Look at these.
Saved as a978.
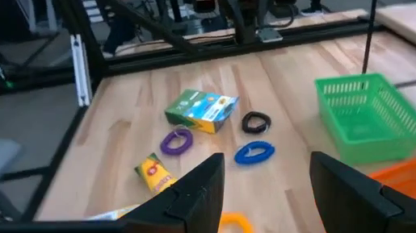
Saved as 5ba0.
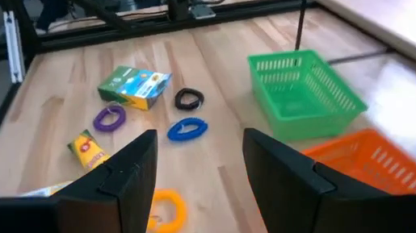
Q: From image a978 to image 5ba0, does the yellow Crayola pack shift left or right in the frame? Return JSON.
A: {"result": "left"}
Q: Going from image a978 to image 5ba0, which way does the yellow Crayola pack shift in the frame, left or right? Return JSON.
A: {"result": "left"}
